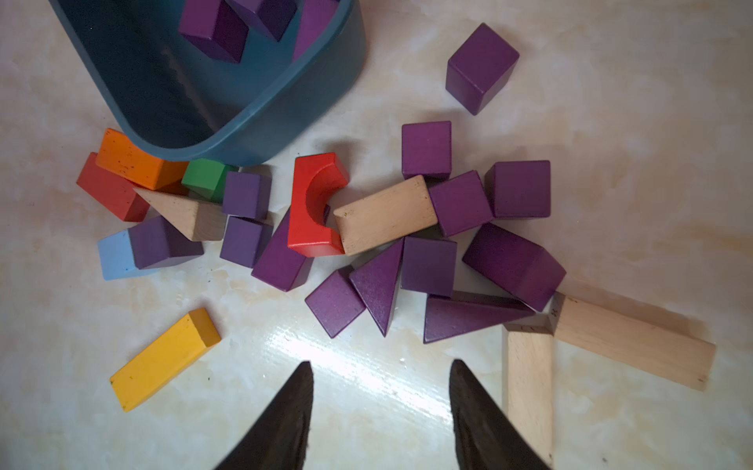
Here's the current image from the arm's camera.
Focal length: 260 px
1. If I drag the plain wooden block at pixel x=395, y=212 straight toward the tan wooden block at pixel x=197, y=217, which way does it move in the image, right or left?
Left
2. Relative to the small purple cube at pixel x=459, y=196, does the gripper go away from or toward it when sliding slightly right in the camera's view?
Toward
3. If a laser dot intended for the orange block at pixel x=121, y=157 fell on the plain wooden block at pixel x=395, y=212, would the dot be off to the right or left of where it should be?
Right
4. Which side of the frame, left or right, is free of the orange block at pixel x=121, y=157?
Right
